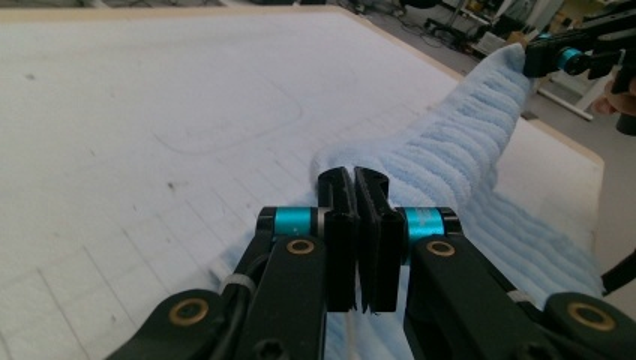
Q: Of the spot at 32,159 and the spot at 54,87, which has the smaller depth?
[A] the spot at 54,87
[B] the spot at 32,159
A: B
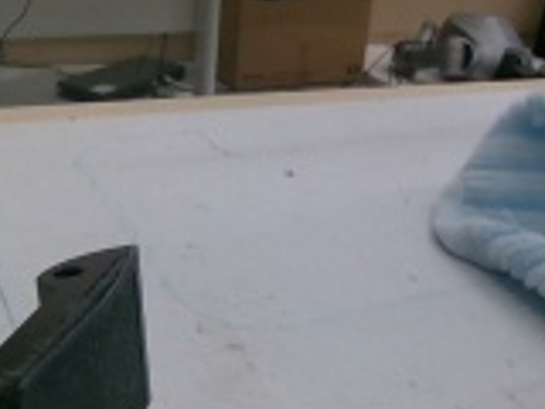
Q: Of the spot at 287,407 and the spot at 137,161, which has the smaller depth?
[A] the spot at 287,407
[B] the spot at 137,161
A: A
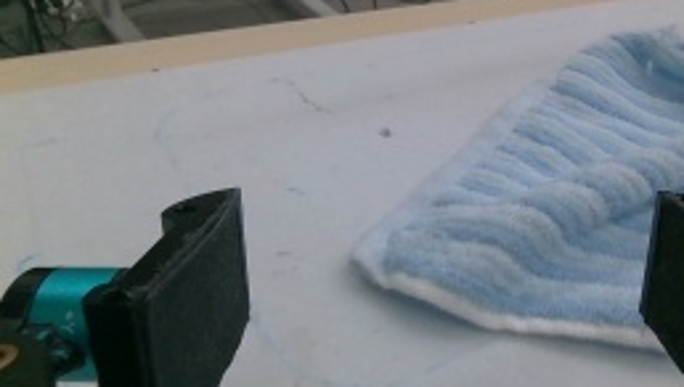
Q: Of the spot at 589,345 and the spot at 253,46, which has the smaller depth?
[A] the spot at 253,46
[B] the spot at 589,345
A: B
